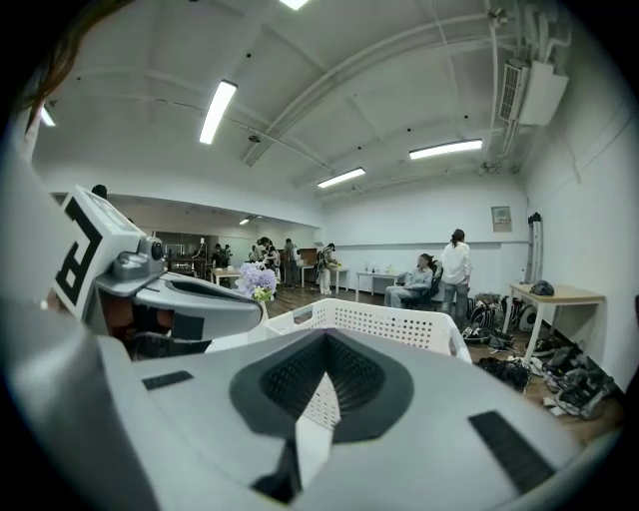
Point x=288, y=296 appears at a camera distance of 395.8 centimetres.
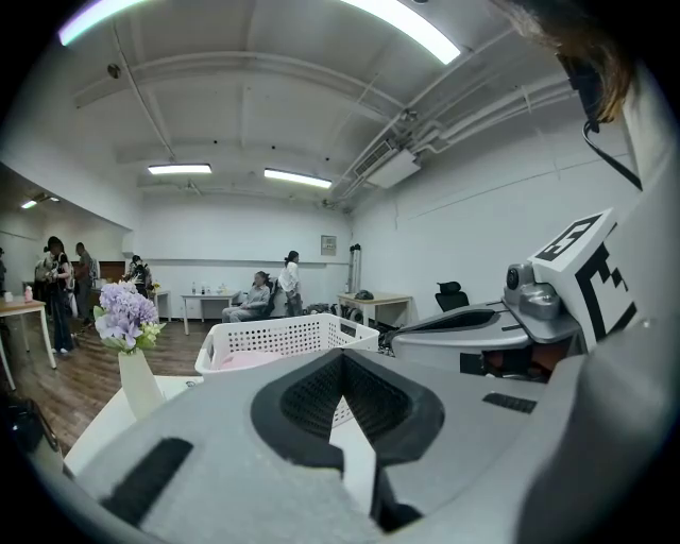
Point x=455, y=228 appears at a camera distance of 198.1 centimetres.
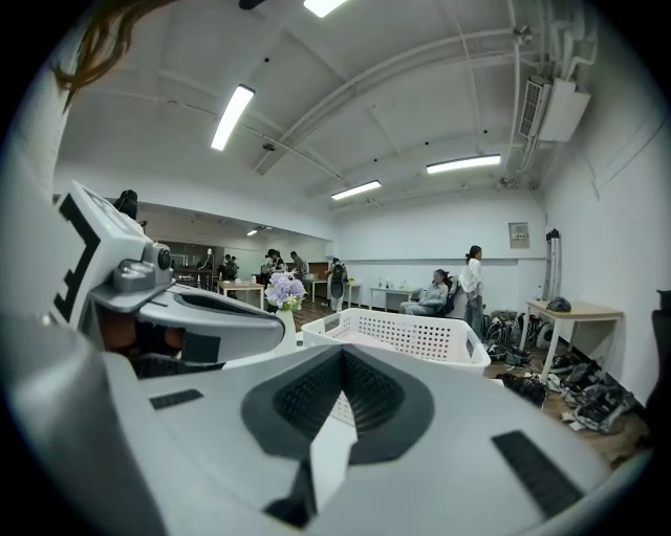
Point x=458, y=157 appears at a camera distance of 228.3 centimetres.
